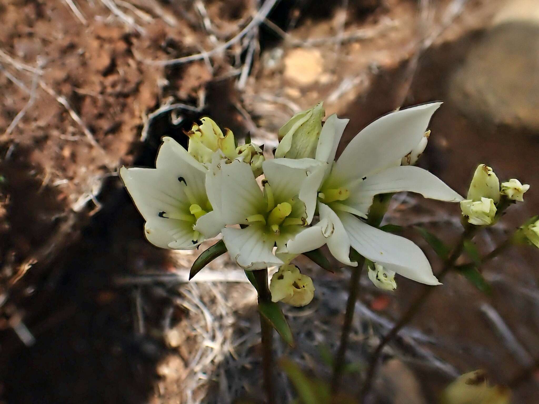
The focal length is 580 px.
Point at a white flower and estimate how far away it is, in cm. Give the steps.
Pixel: (366, 183)
Opposite edges: (355, 265), (386, 115)
Size in pixels = sqrt((386 - 355)^2 + (265 - 115)^2) = 153 px
True size ≈ 2.9 cm
Depth = focal length * true size / size in pixels = 580 * 2.9 / 153 = 11.0 cm
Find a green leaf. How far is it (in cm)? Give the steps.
Pixel: (276, 320)
Opposite edges: (249, 279), (293, 346)
Size in pixels = sqrt((293 - 249)^2 + (346 - 279)^2) = 80 px
True size ≈ 1.5 cm
Depth = focal length * true size / size in pixels = 580 * 1.5 / 80 = 10.9 cm
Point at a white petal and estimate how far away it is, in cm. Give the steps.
Pixel: (400, 185)
Opposite edges: (350, 190), (461, 196)
Size in pixels = sqrt((461 - 350)^2 + (196 - 190)^2) = 111 px
True size ≈ 2.2 cm
Depth = focal length * true size / size in pixels = 580 * 2.2 / 111 = 11.5 cm
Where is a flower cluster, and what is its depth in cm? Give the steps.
Pixel: (294, 196)
Opposite edges: (136, 199), (524, 189)
Size in pixels = sqrt((524 - 136)^2 + (199 - 189)^2) = 388 px
True size ≈ 7.3 cm
Depth = focal length * true size / size in pixels = 580 * 7.3 / 388 = 10.9 cm
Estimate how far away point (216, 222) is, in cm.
10.5
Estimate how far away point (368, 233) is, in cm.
11.5
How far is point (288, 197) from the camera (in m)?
0.12
